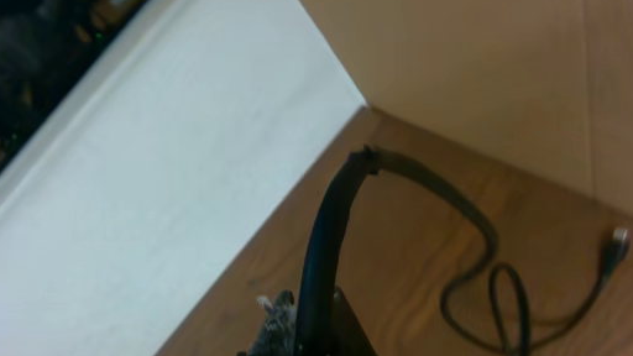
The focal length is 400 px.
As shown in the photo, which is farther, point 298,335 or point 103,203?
point 103,203

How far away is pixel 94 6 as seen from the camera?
189.9cm

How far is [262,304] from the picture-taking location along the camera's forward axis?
67.0 cm

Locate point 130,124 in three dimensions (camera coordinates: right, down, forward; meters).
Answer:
(-0.265, -0.076, 0.559)

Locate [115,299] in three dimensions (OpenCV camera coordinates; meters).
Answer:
(-0.336, 0.204, 0.652)

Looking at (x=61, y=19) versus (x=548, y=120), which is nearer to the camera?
(x=548, y=120)

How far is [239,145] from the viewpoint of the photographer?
67.2cm

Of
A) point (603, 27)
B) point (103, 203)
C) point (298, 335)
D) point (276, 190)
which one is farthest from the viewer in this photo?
point (276, 190)

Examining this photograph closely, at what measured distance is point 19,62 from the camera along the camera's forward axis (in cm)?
183.6

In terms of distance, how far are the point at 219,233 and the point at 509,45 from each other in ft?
1.766

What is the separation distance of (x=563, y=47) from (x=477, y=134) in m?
0.232

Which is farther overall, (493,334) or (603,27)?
(493,334)

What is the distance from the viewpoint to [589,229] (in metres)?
0.478

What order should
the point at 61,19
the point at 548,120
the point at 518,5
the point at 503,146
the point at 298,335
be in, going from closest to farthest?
1. the point at 298,335
2. the point at 518,5
3. the point at 548,120
4. the point at 503,146
5. the point at 61,19

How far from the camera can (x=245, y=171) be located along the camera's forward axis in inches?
27.50

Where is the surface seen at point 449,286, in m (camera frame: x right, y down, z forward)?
(0.173, 0.141, 0.528)

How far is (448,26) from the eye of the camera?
425 mm

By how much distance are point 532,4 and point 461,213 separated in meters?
0.309

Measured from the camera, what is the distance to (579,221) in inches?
19.22

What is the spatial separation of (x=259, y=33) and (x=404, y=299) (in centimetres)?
44.4

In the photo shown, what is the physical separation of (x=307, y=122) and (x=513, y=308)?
43.9 cm

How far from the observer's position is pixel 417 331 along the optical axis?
1.698 feet

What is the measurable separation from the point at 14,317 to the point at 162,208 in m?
0.263
